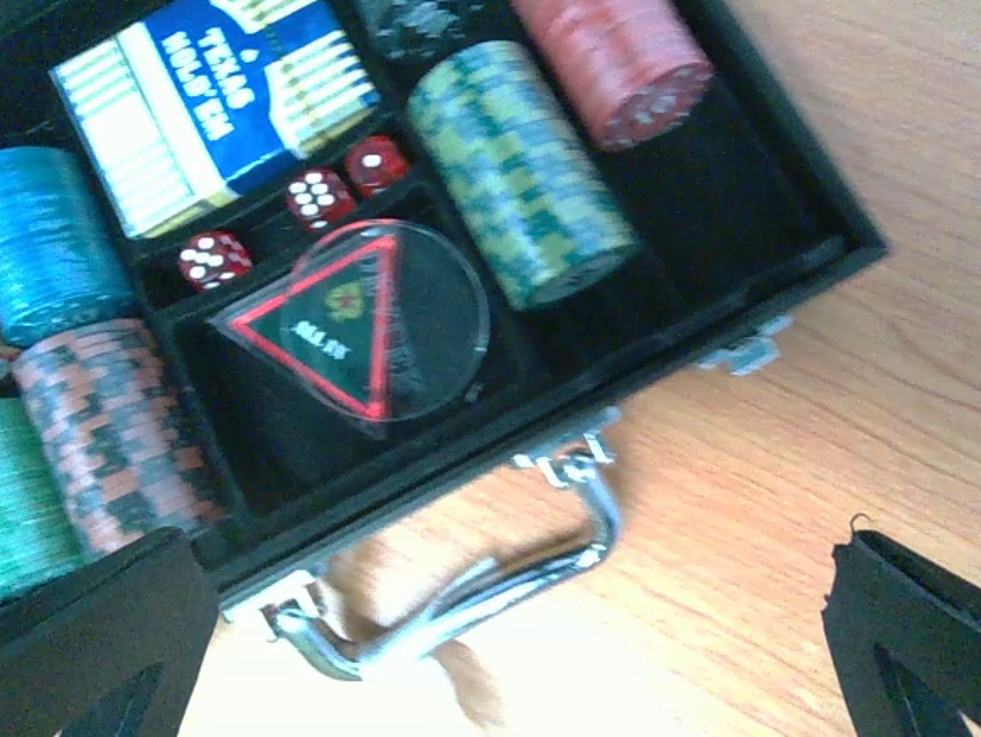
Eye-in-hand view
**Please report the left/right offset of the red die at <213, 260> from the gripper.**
left: 9.8 centimeters

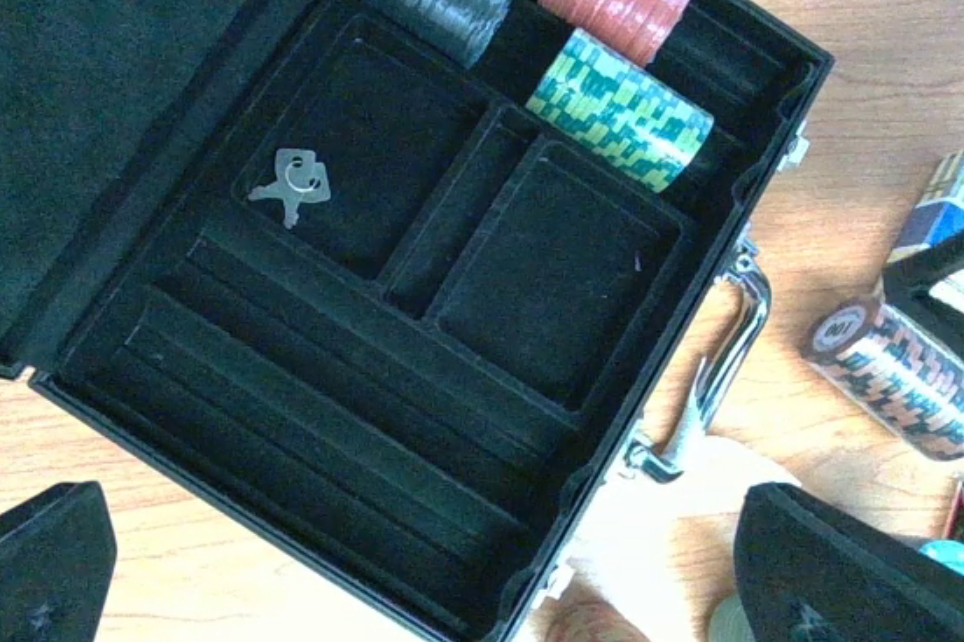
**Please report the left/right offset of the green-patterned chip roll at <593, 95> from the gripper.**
right: 6.7 centimeters

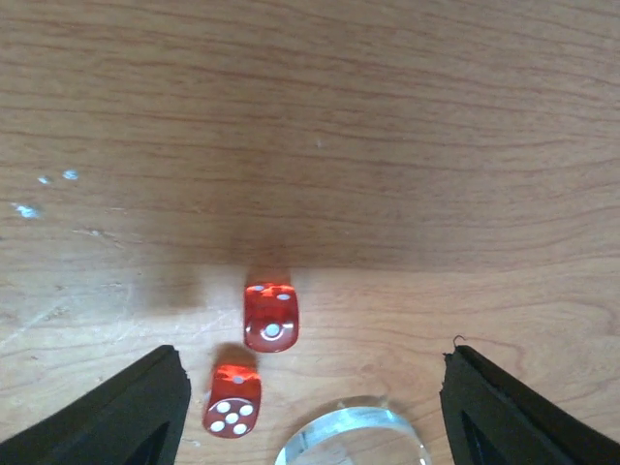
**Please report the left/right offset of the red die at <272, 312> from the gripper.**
left: 1.2 centimeters

